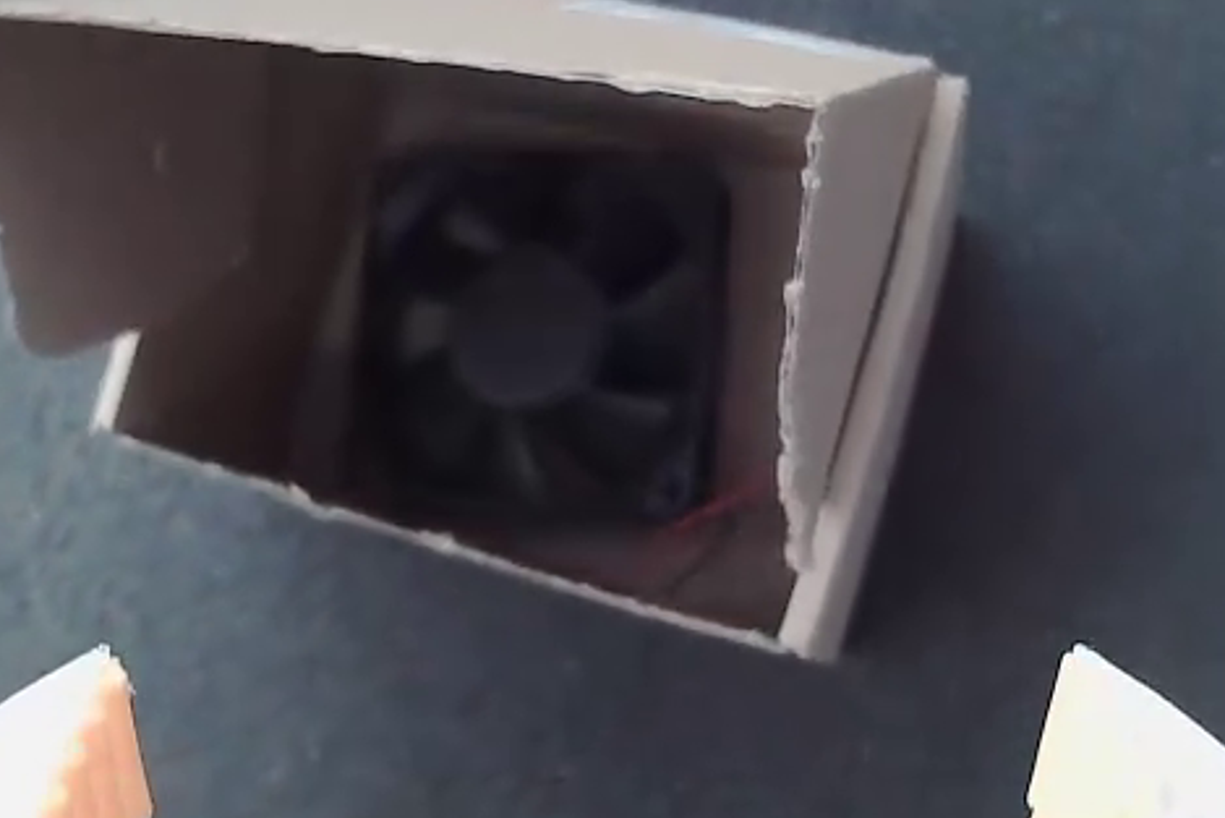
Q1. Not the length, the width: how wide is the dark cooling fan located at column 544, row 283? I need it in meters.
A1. 0.097

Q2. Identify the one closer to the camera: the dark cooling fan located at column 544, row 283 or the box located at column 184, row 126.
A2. box

